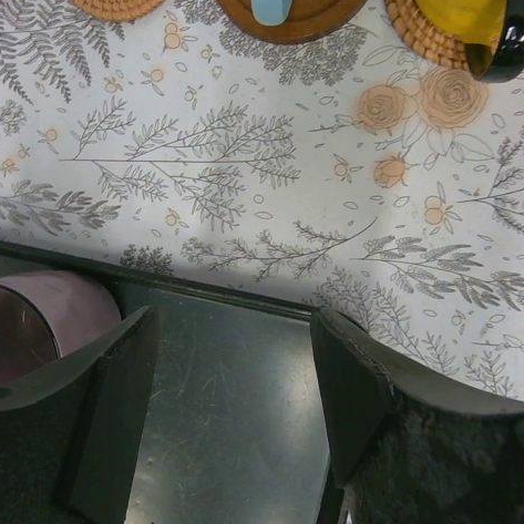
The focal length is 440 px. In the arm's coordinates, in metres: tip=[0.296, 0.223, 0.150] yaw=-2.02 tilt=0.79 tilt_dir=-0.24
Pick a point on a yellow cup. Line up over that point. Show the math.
Yellow cup: pixel (454, 9)
Spot straight below the gripper: (281, 270)
Error right in the picture ≈ 0.092 m
Error up in the picture ≈ 0.139 m
Picture right, in the arm's axes = (cos(yaw), sin(yaw)) = (cos(-2.02), sin(-2.02)) = (-0.434, -0.901)
Picture up, in the arm's axes = (-sin(yaw), cos(yaw)) = (0.901, -0.434)
Move = error right × picture right + error up × picture up = 0.092 × (-0.434, -0.901) + 0.139 × (0.901, -0.434) = (0.085, -0.143) m
Goal = tip + move = (0.296, 0.223) + (0.085, -0.143) = (0.381, 0.080) m
Length of the move = √(0.085² + (-0.143)²) = 0.166 m
Already lined up (within 0.02 m)? 0.166 ≥ 0.02, so no
